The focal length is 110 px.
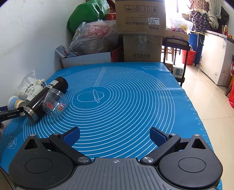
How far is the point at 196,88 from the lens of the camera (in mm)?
1124

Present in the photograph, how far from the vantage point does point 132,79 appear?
1.422 ft

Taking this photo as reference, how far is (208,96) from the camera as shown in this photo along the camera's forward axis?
3.225 ft

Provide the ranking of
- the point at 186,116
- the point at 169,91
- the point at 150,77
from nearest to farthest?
the point at 186,116
the point at 169,91
the point at 150,77

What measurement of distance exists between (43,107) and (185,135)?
0.377 m

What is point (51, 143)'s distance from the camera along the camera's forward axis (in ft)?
0.252

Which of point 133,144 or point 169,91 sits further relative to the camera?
point 169,91

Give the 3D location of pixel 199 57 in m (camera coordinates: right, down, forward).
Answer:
(1.650, -0.909, 1.605)

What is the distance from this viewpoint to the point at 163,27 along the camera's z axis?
16.70 inches

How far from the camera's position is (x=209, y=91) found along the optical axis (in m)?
1.053

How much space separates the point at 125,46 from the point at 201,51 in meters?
1.912

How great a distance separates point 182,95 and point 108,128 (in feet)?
0.880

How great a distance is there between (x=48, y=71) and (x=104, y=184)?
716 millimetres

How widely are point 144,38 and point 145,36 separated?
15 mm

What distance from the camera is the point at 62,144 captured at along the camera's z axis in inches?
2.81

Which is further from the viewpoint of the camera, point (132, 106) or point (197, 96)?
point (197, 96)

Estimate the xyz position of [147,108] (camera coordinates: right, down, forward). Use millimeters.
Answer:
(83, 16, 295)

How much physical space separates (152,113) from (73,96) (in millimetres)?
273

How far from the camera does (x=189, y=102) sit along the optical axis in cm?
29.6

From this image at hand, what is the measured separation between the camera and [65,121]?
0.283m

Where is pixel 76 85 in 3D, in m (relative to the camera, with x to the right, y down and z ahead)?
(-0.174, -0.074, 0.441)

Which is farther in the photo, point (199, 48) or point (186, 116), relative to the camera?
point (199, 48)

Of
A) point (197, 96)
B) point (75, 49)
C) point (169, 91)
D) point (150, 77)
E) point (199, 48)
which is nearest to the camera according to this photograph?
point (169, 91)
